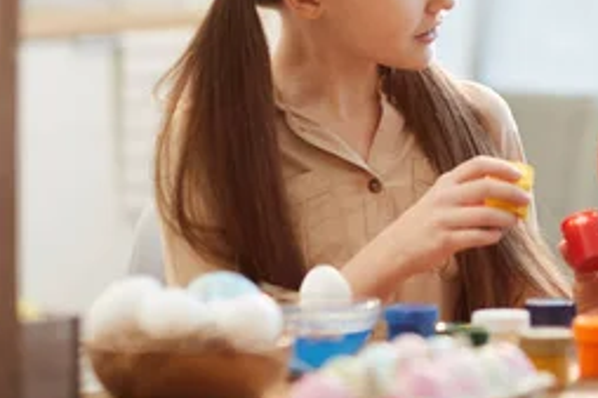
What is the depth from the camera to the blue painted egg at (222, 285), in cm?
205.1
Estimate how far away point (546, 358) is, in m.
2.106
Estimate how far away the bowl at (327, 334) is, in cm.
210.0
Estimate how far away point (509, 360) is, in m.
1.975
